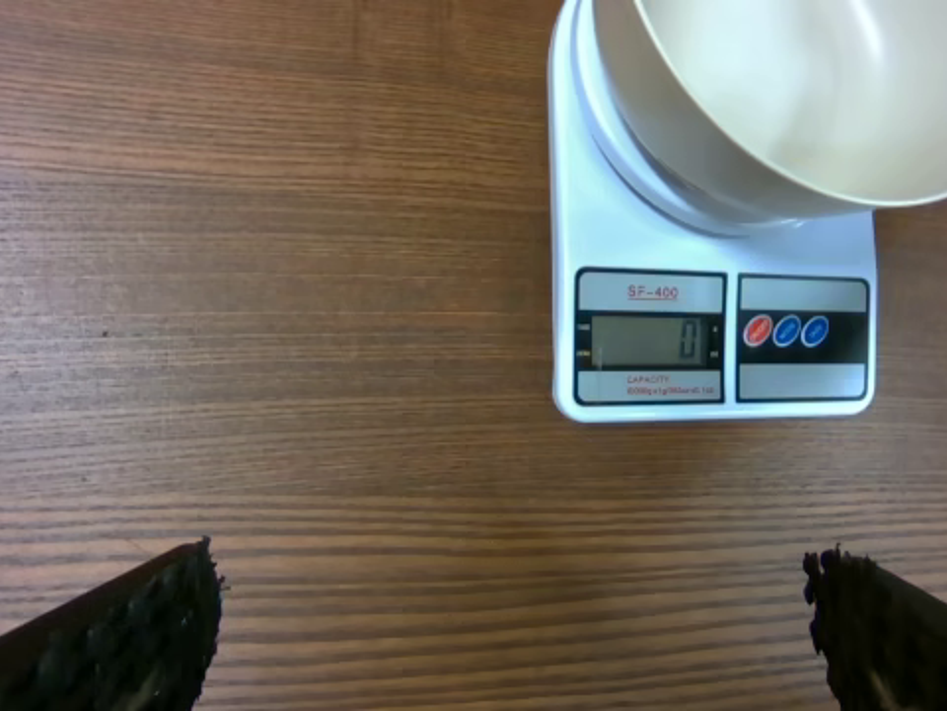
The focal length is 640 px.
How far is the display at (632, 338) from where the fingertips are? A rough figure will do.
18 centimetres
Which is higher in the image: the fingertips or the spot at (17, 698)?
the fingertips
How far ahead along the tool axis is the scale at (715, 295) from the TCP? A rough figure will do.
18 centimetres
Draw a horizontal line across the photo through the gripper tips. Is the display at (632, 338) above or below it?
above
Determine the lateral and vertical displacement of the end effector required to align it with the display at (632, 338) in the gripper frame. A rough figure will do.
right 4 centimetres, down 4 centimetres
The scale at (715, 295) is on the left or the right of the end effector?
right
